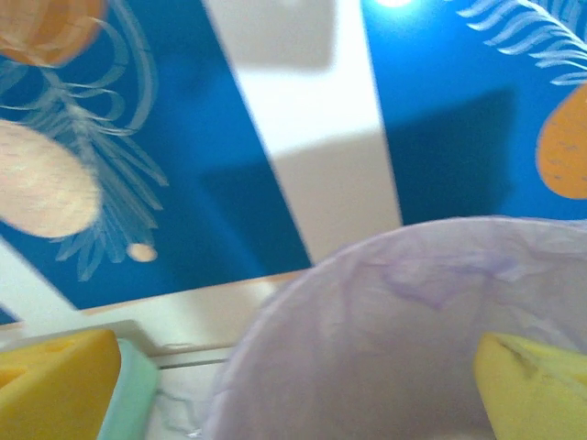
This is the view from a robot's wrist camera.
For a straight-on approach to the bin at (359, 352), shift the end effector 5.0 cm to the right and 14.2 cm down.
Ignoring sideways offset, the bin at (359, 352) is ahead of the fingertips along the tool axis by 13.2 cm.
